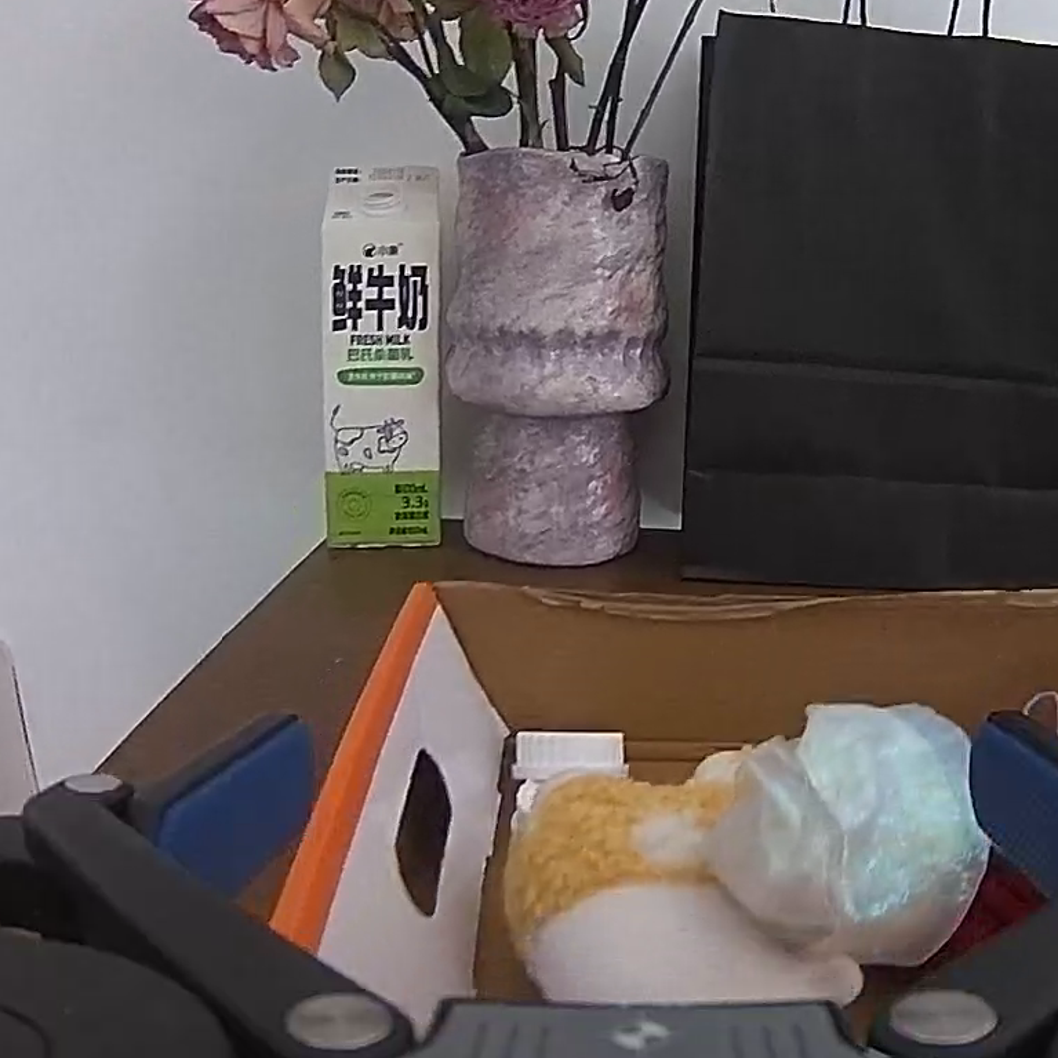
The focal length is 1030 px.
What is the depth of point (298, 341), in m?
0.70
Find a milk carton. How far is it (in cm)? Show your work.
Pixel: (380, 218)
Opposite edges: (380, 168), (380, 545)
Span in the image = 545 - 168 = 377 px
Physical span ~ 23.2 cm
Depth = focal length * physical span / span in the image = 1030 * 23.2 / 377 = 63.4 cm
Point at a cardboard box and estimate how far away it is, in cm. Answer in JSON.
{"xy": [395, 872], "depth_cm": 23.4}
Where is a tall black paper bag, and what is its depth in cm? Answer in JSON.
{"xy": [916, 213], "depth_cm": 55.9}
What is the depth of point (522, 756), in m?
0.35
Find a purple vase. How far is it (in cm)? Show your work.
Pixel: (556, 317)
Opposite edges: (555, 152), (555, 563)
Span in the image = 563 - 152 = 411 px
Physical span ~ 23.7 cm
Depth = focal length * physical span / span in the image = 1030 * 23.7 / 411 = 59.4 cm
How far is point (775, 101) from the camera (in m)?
0.55
